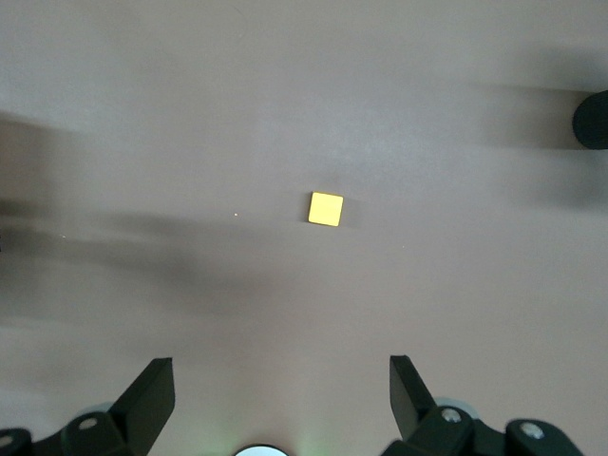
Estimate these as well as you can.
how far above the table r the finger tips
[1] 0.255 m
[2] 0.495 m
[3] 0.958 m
2

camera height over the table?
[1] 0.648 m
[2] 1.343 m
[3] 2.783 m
1

